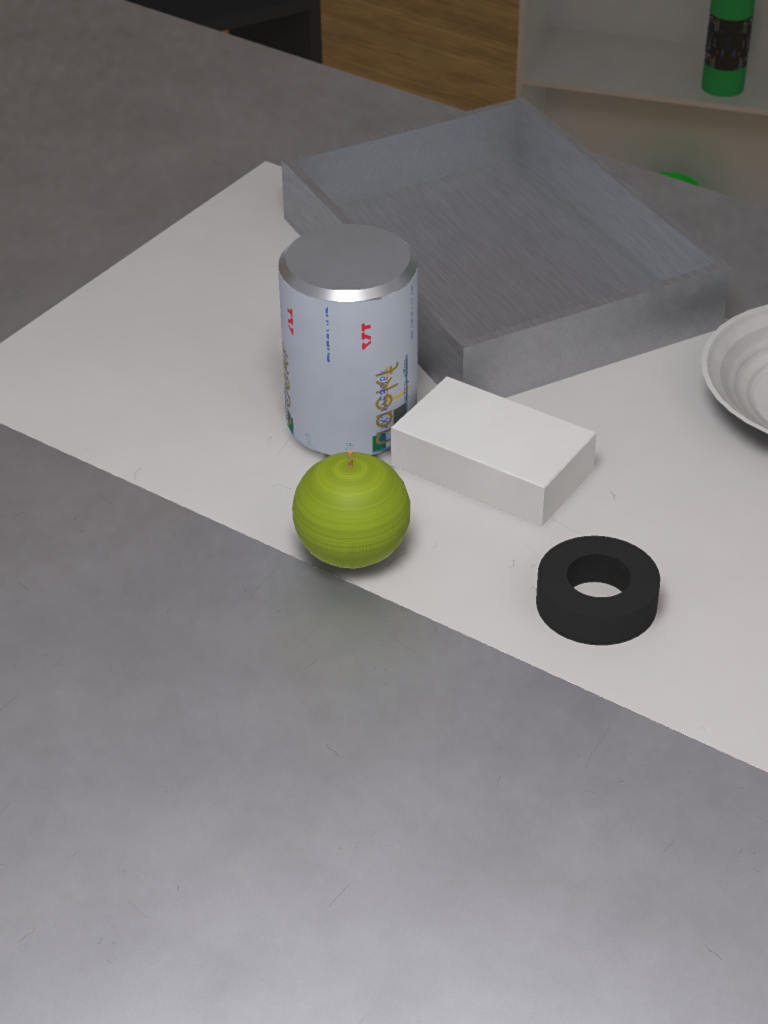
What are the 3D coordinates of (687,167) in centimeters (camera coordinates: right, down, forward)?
(46.9, -53.3, 285.7)

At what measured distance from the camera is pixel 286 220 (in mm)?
1216

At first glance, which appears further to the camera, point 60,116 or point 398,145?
point 60,116

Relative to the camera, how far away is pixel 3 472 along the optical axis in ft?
3.33

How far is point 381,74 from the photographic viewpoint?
3334 millimetres

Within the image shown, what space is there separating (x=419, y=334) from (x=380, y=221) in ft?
0.53

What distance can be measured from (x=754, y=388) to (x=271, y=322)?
0.29 m

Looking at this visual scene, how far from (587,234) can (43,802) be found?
1.823 ft

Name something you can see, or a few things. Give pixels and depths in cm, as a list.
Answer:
- box (493, 450): 98.2 cm

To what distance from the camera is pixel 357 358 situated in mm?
974

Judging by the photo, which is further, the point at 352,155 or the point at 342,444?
the point at 352,155

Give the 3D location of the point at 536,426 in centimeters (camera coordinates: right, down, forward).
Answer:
(8.2, -4.6, 99.8)

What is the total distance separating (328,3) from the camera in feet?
11.69

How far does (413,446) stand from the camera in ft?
3.27

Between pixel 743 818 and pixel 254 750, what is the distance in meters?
0.22

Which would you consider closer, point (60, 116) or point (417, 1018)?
point (417, 1018)

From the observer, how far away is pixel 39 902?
79.0 centimetres

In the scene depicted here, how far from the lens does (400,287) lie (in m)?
0.96
